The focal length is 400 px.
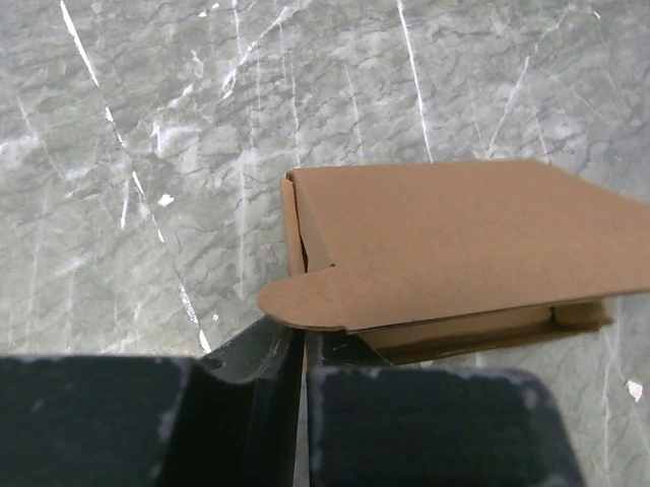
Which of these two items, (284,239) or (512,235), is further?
(284,239)

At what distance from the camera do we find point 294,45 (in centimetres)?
23.3

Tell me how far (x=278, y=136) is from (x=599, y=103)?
21.2cm

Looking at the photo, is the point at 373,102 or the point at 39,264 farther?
the point at 373,102

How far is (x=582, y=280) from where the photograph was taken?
103 mm

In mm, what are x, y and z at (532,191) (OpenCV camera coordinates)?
(81, -21, 153)

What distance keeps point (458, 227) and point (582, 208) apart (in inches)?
1.97

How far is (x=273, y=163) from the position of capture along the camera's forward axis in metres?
0.20

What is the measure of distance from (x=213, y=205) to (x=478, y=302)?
0.13m

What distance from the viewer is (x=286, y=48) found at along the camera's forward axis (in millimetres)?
231

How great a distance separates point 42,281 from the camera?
0.17 m

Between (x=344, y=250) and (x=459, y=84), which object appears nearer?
(x=344, y=250)

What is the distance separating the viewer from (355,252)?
11.6cm

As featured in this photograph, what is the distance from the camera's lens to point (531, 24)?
0.27m

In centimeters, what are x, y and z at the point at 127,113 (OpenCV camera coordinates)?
(-10.0, -6.8, 20.0)

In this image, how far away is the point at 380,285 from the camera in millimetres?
103

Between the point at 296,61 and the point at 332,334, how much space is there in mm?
186

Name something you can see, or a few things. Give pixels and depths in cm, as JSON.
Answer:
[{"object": "paper box", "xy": [447, 245], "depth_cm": 11.7}]
